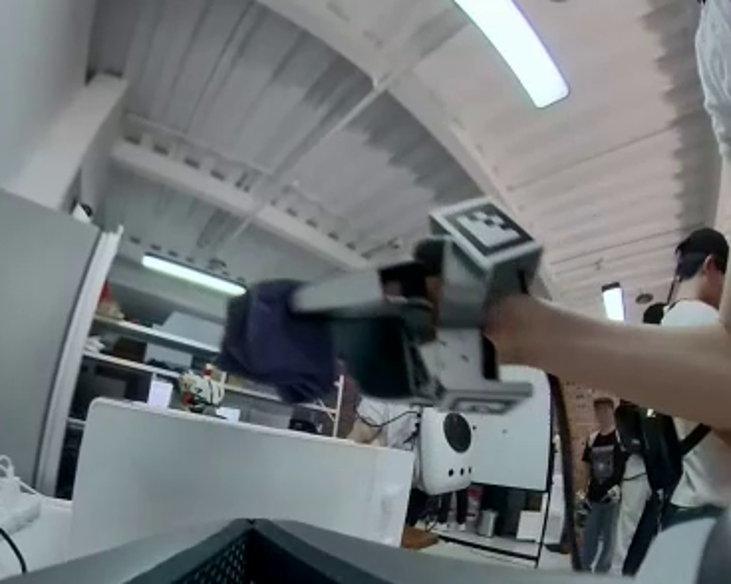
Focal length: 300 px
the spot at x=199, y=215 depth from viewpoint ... 270.9cm
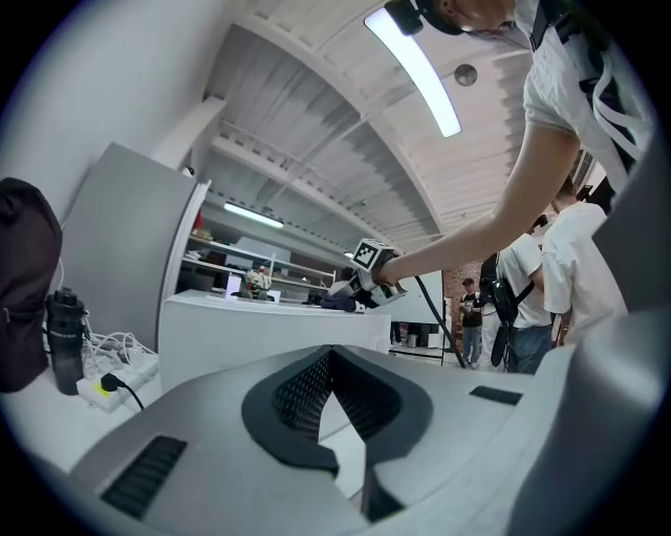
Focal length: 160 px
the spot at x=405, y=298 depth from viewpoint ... 219.3cm
